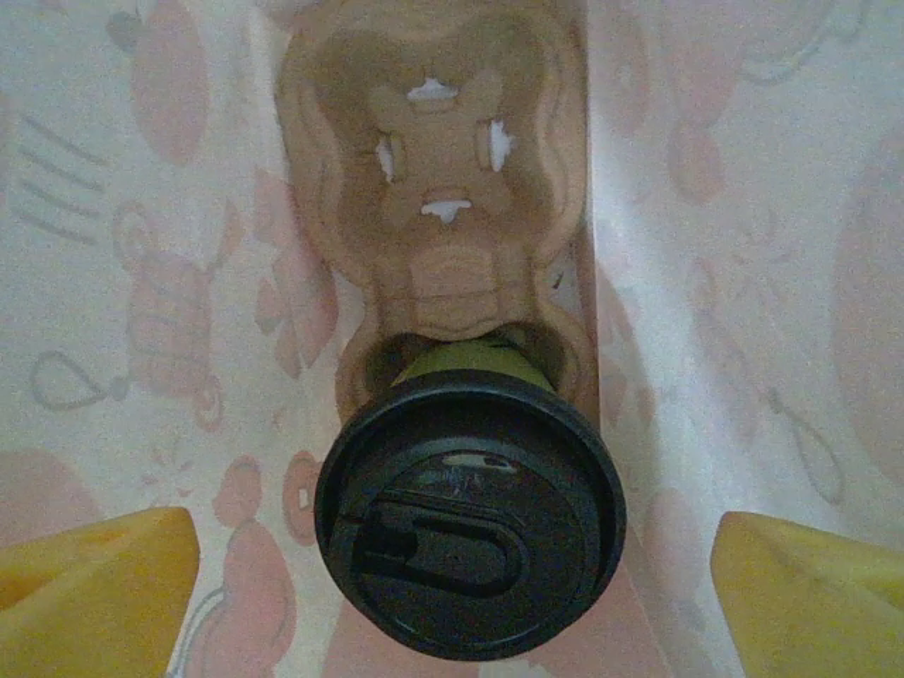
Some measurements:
Input: I need the approach-axis distance from the fingertips to the cardboard carrier located at 439,198. Answer in mm. A rough figure will do. Digits only.
Output: 168
Input: Need the left-right offset of the cardboard carrier located at 439,198 wrt the fingertips. Answer in mm. A rough figure will do. Digits only. Count left as positive.
Output: 7
